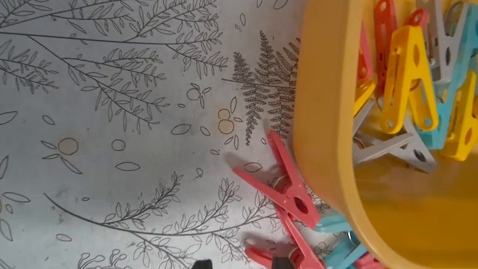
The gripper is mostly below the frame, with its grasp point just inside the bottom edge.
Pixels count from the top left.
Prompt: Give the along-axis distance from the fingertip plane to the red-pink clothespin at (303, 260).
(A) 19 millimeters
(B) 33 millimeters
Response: B

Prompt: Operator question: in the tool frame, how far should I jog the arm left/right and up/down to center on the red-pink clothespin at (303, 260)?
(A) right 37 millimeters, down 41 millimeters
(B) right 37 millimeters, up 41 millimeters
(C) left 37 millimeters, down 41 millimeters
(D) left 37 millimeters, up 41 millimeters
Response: A

